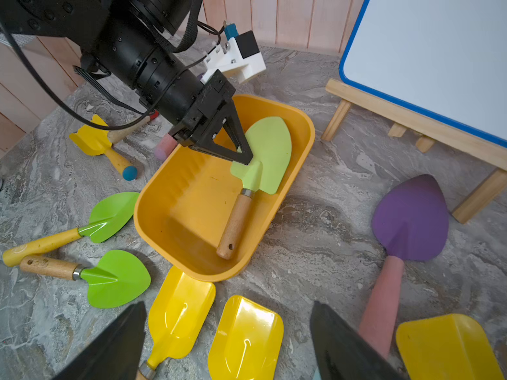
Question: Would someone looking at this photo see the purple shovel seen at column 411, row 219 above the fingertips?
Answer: yes

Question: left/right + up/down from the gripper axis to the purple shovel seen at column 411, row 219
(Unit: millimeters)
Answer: right 216 mm and down 55 mm

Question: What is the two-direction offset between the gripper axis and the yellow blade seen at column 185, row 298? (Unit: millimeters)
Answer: left 56 mm and down 142 mm

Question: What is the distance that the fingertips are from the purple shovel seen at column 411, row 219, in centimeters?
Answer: 27 cm

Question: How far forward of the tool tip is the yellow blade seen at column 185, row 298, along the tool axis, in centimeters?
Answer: 12 cm

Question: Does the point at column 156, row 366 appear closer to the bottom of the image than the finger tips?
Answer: yes

